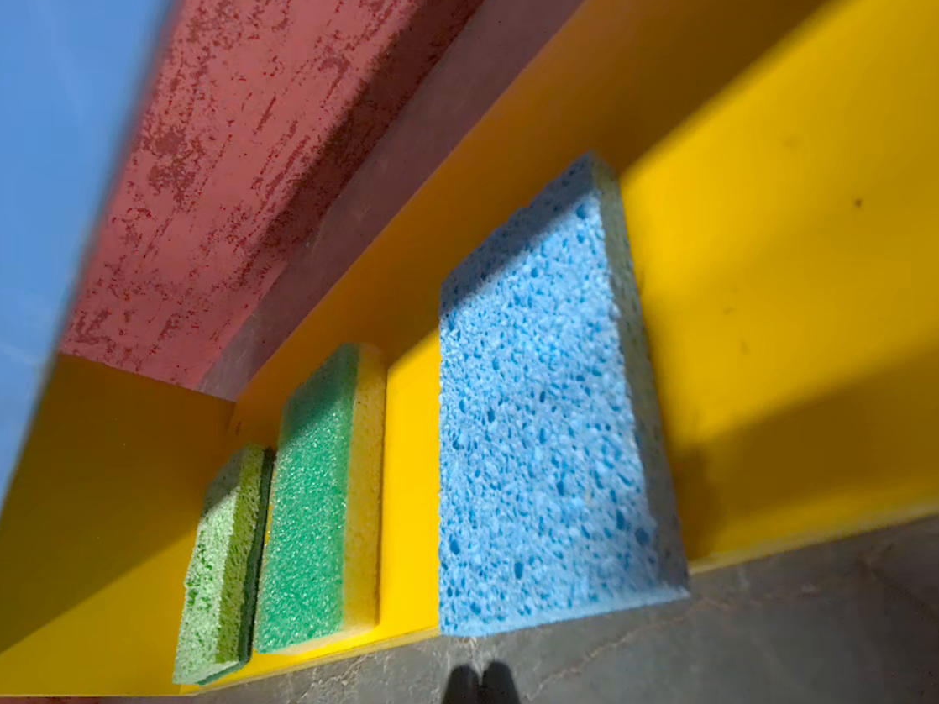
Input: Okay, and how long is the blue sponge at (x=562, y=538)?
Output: I make the blue sponge at (x=562, y=538) about 11.6 cm.
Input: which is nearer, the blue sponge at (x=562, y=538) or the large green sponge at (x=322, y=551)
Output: The blue sponge is closer.
